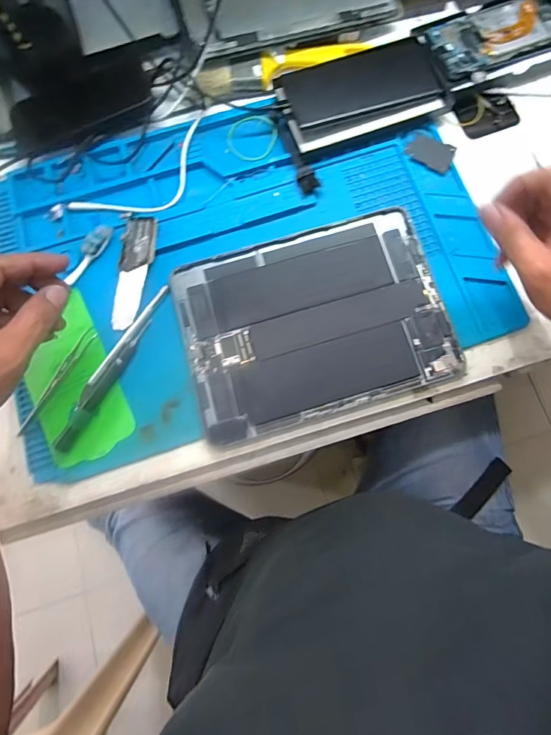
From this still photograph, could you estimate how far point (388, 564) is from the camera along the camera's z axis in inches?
13.21

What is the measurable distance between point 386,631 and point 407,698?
43 millimetres

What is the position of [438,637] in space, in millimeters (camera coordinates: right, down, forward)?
(94, 150, 264)

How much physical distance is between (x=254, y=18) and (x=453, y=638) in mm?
564

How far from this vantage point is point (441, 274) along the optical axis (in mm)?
401

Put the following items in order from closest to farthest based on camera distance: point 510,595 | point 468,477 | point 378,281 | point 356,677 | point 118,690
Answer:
point 356,677 < point 510,595 < point 378,281 < point 468,477 < point 118,690

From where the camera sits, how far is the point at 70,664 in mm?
1164

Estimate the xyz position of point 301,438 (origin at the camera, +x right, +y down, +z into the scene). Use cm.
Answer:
(2.6, 6.2, 41.3)

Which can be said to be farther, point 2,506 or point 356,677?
point 2,506

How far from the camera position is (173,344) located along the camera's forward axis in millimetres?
411

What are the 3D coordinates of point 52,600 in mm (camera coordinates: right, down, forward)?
(-525, 535, 1153)

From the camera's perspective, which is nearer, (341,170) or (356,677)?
(356,677)

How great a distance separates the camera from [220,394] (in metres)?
0.408

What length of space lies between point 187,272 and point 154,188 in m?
0.101

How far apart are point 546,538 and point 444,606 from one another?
1.067 metres

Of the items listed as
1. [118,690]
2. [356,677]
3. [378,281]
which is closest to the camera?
[356,677]

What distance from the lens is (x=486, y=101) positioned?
42.0cm

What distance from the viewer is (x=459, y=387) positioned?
1.329 ft

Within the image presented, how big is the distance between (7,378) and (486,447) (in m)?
0.502

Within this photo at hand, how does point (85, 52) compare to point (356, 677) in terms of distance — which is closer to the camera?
point (356, 677)

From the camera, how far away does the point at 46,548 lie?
1.150m

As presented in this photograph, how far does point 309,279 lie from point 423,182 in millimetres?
160

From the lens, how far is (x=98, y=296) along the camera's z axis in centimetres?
42.2
